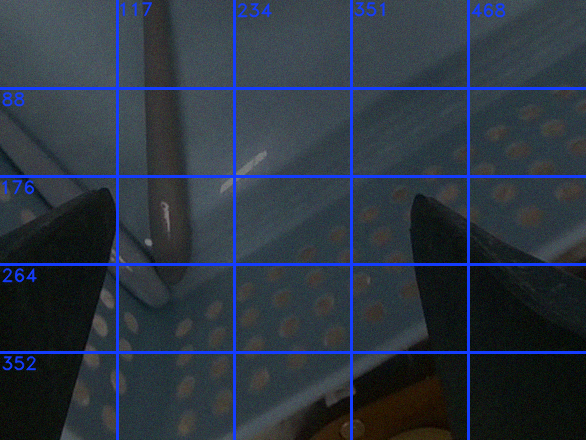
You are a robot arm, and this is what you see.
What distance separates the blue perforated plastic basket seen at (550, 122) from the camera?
8.5 inches
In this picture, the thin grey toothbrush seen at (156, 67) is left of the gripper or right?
left
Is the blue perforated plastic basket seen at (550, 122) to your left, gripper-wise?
no
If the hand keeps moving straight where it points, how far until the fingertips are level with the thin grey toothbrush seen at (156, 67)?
3.0 inches
